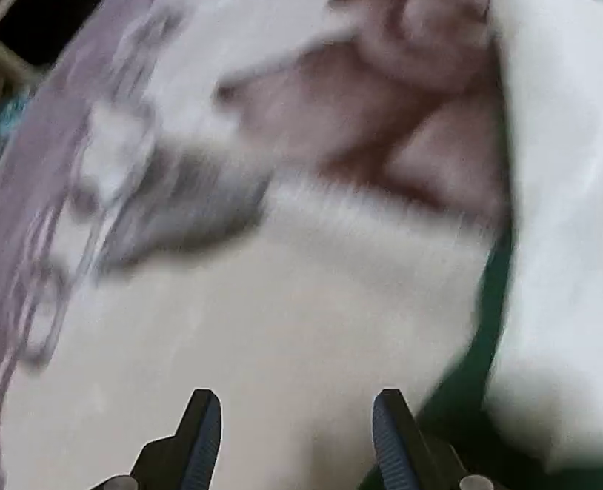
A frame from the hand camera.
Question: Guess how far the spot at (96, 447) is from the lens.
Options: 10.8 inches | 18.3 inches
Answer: 10.8 inches

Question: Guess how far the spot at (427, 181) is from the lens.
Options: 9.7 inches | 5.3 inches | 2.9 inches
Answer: 9.7 inches

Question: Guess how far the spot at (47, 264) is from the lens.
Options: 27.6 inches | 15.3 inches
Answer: 15.3 inches

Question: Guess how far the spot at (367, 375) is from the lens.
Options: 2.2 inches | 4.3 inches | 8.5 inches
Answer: 8.5 inches

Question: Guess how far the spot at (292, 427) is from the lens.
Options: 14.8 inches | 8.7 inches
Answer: 8.7 inches

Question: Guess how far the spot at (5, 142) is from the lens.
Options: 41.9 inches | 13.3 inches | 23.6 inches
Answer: 41.9 inches

